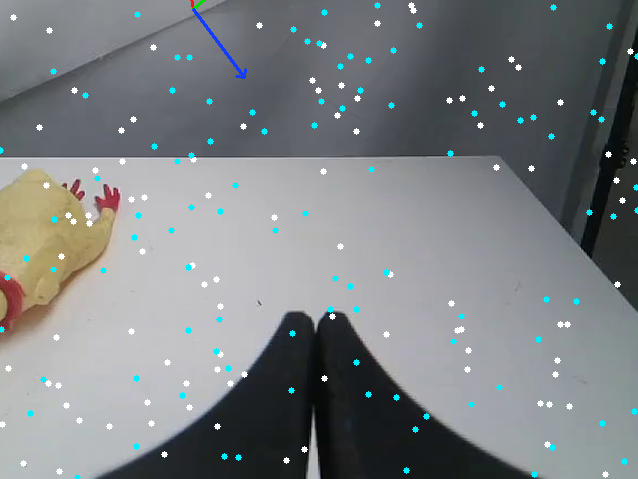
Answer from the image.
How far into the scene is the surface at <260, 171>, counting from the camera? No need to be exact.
25 inches

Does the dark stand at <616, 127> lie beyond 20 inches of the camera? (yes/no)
Yes

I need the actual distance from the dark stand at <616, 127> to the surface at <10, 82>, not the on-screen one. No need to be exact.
36 inches

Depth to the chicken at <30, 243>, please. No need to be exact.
15 inches

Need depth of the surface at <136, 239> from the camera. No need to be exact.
20 inches

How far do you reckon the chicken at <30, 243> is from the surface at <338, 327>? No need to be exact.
14 inches

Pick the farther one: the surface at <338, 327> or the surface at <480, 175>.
The surface at <480, 175>

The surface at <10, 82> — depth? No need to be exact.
32 inches

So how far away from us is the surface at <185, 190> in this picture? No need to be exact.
23 inches

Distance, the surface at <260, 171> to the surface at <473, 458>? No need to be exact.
23 inches

